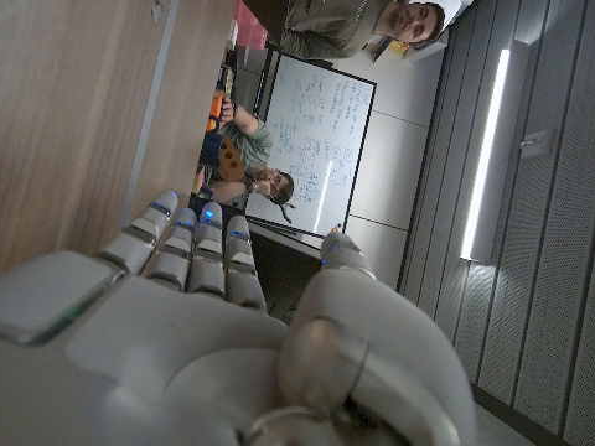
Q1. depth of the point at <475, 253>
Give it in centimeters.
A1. 175.3 cm.

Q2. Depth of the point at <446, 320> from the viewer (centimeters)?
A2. 194.6 cm.

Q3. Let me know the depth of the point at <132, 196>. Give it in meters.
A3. 0.247 m.

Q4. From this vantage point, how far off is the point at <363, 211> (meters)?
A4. 2.455 m.

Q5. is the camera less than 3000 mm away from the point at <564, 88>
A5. Yep.

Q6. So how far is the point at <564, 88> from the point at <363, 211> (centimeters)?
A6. 128.6 cm.

